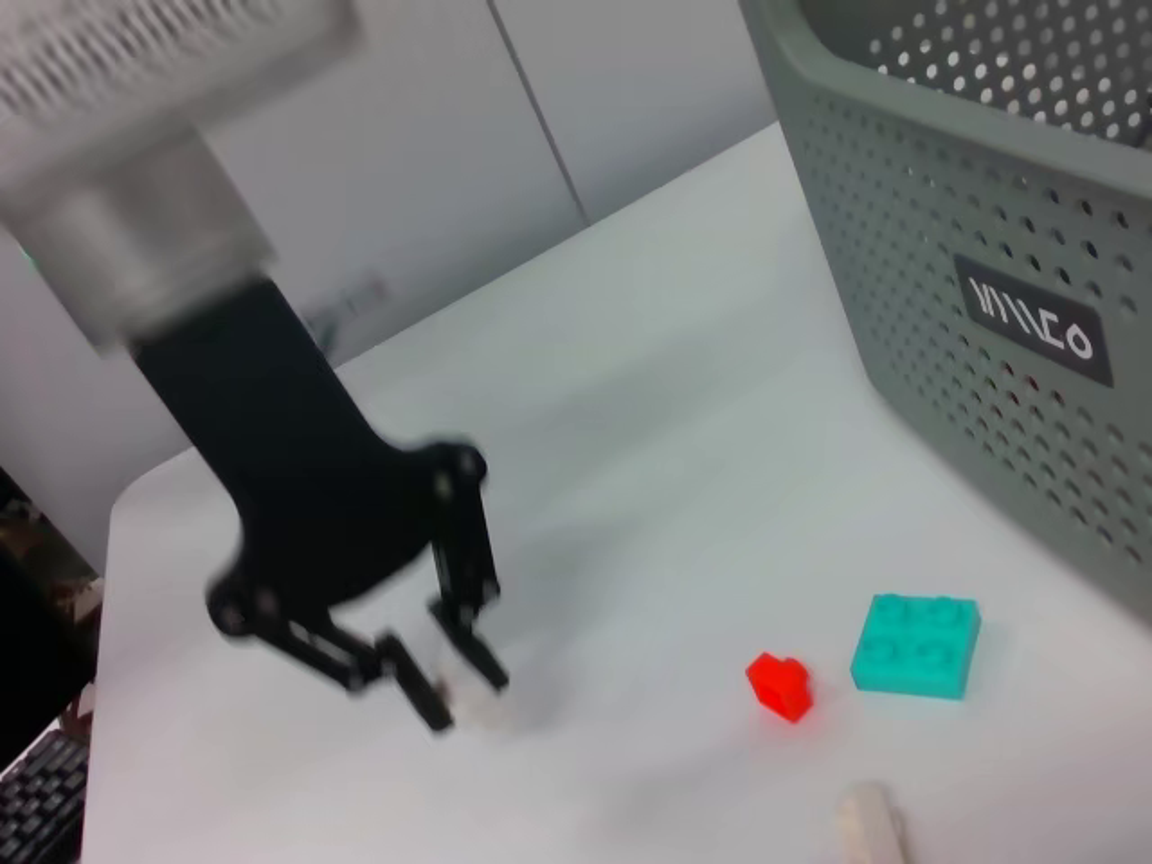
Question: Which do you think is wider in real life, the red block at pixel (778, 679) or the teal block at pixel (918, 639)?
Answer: the teal block

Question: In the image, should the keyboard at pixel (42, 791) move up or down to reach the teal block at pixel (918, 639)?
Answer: up

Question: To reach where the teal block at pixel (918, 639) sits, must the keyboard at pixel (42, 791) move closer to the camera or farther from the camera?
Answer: closer

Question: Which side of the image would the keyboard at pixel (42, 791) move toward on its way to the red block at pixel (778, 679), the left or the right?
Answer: right

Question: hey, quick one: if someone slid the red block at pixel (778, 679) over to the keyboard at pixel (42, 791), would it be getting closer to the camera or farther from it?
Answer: farther

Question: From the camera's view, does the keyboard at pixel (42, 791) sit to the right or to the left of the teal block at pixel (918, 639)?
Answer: left

